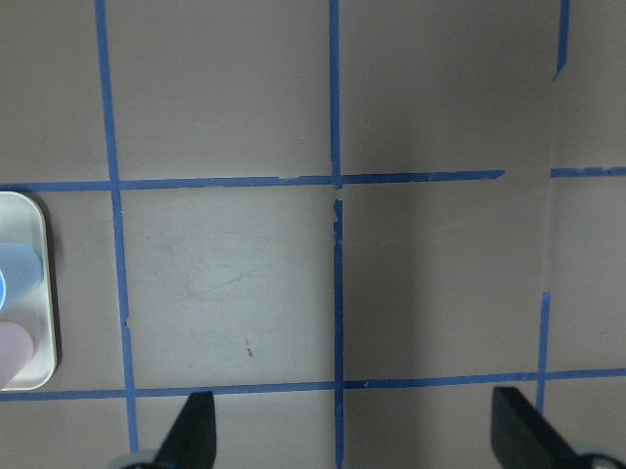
What distance separates pixel (177, 438) from the camera?
roughly 117 mm
What depth does the camera see pixel (171, 400) at?
roughly 521 mm
From this vantage point, how far off is pixel (117, 87)?
roughly 466 mm
How much distance separates the camera from pixel (331, 173)?
roughly 495 mm
Checking: how far is pixel (348, 190) from my camera right now?
roughly 499 mm
the depth at pixel (259, 34)?
roughly 468 mm
Estimate the distance between the camera and pixel (156, 358).
roughly 512 mm
